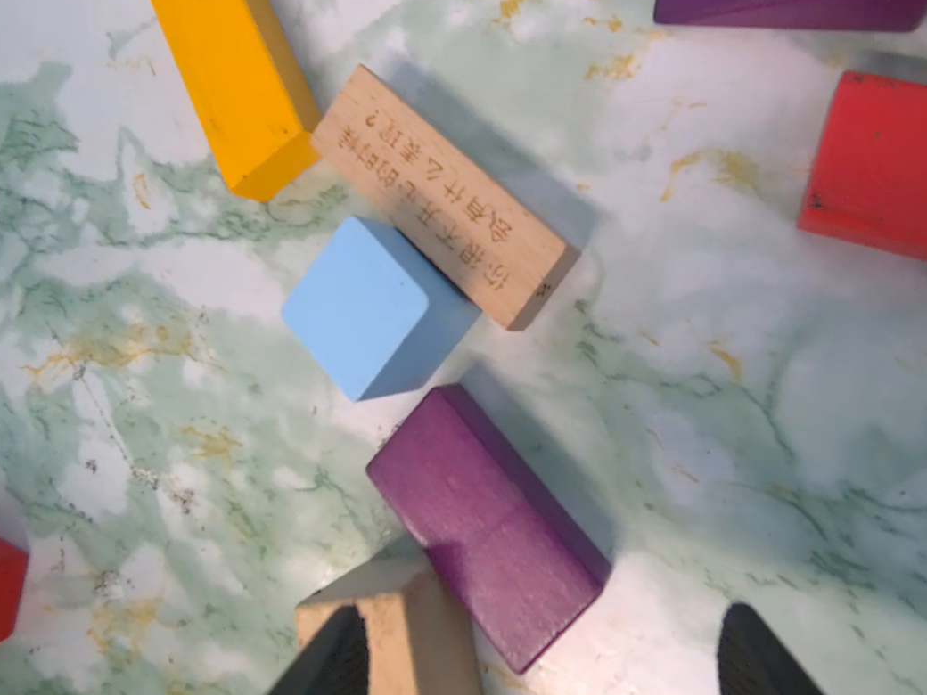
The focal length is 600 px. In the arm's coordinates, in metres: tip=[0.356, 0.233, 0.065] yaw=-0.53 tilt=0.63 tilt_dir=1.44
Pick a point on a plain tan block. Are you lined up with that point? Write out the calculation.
Plain tan block: at (424, 663)
Going straight down, the gripper lands at: (581, 555)
Gap right in the picture ≈ -0.035 m
Gap up in the picture ≈ -0.023 m
Picture right, in the arm's axes = (cos(yaw), sin(yaw)) = (cos(-0.53), sin(-0.53)) = (0.863, -0.506)
Picture up, in the arm's axes = (-sin(yaw), cos(yaw)) = (0.506, 0.863)
Move = gap right × picture right + gap up × picture up = -0.035 × (0.863, -0.506) + (-0.023) × (0.506, 0.863) = (-0.042, -0.002) m
Goal = tip + move = (0.356, 0.233) + (-0.042, -0.002) = (0.314, 0.231) m
Length of the move = √((-0.042)² + (-0.002)²) = 0.042 m
Lined up (within 0.02 m)? 0.042 ≥ 0.02, so no
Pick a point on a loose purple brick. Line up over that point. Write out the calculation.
Loose purple brick: at (488, 527)
Going straight down, the gripper lands at: (581, 555)
Gap right in the picture ≈ -0.022 m
Gap up in the picture ≈ 0.004 m
Picture right, in the arm's axes = (cos(yaw), sin(yaw)) = (cos(-0.53), sin(-0.53)) = (0.863, -0.506)
Picture up, in the arm's axes = (-sin(yaw), cos(yaw)) = (0.506, 0.863)
Move = gap right × picture right + gap up × picture up = -0.022 × (0.863, -0.506) + 0.004 × (0.506, 0.863) = (-0.017, 0.015) m
Goal = tip + move = (0.356, 0.233) + (-0.017, 0.015) = (0.339, 0.248) m
Length of the move = √((-0.017)² + 0.015²) = 0.023 m
Lined up before the move (within 0.02 m)? 0.023 ≥ 0.02, so no
